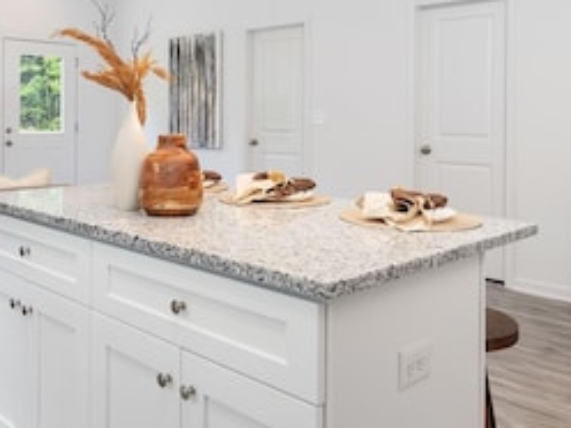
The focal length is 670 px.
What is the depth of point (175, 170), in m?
1.869
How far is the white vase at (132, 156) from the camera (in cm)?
198.0
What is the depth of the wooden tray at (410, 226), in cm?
170.0
